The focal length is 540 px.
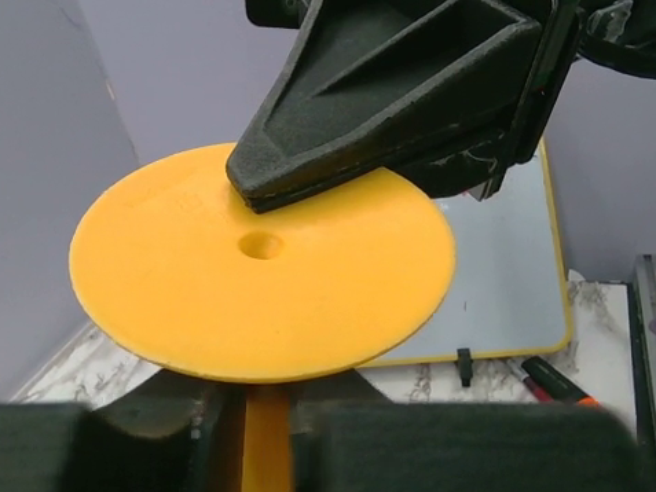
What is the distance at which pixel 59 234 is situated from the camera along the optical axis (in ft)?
2.521

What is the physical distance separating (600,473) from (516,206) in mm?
592

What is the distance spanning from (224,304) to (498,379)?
1.795 ft

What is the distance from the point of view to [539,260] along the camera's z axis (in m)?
0.584

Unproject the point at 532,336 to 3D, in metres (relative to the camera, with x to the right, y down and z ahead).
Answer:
(0.215, 0.095, 0.580)

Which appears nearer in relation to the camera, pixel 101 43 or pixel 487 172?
pixel 487 172

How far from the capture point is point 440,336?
0.593 m

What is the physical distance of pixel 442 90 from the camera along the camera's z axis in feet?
0.416

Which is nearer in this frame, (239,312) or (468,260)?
(239,312)

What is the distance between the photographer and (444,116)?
132mm

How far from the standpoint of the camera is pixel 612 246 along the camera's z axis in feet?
2.348

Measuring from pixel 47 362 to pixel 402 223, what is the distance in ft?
2.546

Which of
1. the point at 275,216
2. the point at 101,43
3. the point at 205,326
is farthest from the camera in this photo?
the point at 101,43

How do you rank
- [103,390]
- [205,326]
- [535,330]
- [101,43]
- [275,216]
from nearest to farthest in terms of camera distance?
[205,326] < [275,216] < [535,330] < [103,390] < [101,43]

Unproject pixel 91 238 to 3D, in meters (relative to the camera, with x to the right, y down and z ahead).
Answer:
(-0.047, -0.002, 0.104)

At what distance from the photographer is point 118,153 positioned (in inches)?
34.23

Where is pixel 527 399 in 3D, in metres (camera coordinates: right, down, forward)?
(0.202, 0.156, 0.561)

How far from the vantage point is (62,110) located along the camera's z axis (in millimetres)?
756

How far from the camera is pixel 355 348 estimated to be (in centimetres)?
9.0

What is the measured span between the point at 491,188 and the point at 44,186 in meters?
0.721

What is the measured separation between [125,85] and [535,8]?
32.08 inches

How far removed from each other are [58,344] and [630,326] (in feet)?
2.475

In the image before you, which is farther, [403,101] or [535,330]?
[535,330]
